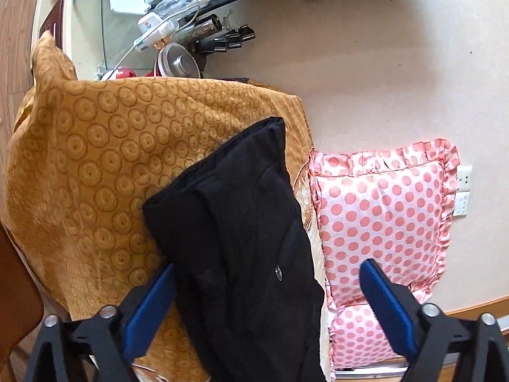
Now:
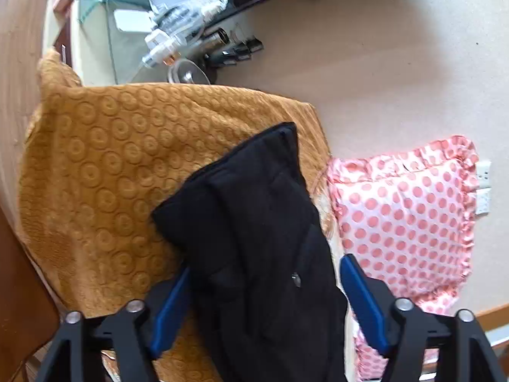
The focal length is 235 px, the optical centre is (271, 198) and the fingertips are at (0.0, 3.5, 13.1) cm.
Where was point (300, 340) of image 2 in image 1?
[280, 332]
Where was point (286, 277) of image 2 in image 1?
[268, 272]
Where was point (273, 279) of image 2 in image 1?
[255, 274]
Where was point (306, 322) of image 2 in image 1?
[286, 315]
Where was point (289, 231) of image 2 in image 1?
[273, 227]
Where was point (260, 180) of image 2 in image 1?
[248, 178]
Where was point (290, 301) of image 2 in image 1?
[272, 294]
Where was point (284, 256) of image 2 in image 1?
[267, 251]
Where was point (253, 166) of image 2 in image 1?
[242, 164]
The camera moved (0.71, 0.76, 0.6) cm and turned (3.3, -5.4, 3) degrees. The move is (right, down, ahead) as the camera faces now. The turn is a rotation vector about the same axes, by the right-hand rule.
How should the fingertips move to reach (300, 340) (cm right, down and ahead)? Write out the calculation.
In image 1: (280, 332)
Lens distortion: too large to triangulate
Depth ~ 16.9 cm
Right of the camera ~ 2.4 cm
Down from the camera ~ 11.8 cm
From the fingertips = (right, down, depth) - fingertips = (2.4, 11.8, 16.9) - (0.0, 3.5, 13.1) = (2.4, 8.3, 3.8) cm
Between the fingers? no
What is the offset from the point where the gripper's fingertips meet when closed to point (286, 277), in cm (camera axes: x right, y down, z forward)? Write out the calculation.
In image 1: (268, 272)
Lens distortion: too large to triangulate
Depth ~ 15.8 cm
Right of the camera ~ 1.1 cm
Down from the camera ~ 5.5 cm
From the fingertips = (right, down, depth) - fingertips = (1.1, 5.5, 15.8) - (0.0, 3.5, 13.1) = (1.1, 2.0, 2.7) cm
Between the fingers? no
